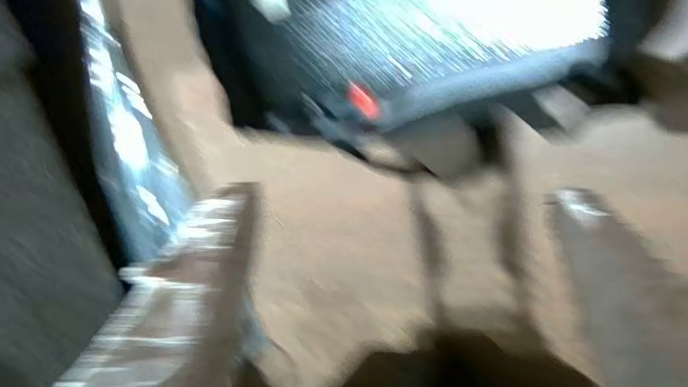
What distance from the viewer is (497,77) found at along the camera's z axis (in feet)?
1.073

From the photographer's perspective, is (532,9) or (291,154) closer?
(532,9)

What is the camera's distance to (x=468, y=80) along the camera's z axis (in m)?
0.337

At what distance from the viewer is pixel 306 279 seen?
68.8 cm

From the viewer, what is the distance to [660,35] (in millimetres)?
402

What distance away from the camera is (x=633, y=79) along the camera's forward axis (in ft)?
1.379

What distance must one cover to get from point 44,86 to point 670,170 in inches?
27.83

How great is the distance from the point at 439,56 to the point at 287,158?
32.3cm

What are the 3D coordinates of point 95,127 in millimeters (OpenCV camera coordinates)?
(-339, -90, 721)

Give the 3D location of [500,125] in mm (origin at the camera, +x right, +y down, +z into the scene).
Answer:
(150, -64, 489)

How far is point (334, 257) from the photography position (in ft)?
2.133

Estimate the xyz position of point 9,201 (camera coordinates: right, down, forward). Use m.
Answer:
(-0.397, 0.010, 0.623)

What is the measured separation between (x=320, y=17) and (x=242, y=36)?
0.234 ft

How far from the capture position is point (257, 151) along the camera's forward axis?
656 millimetres

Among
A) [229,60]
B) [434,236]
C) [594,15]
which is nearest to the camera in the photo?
[594,15]

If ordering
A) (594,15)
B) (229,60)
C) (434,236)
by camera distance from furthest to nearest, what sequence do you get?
1. (434,236)
2. (229,60)
3. (594,15)

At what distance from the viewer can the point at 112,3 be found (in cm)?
69.3

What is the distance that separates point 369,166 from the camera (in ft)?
1.905

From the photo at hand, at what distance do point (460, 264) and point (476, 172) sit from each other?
0.359 ft

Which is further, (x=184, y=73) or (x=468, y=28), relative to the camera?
(x=184, y=73)

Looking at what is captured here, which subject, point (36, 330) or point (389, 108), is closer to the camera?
point (389, 108)

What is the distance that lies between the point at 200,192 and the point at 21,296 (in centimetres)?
25.3

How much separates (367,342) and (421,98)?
0.410 m
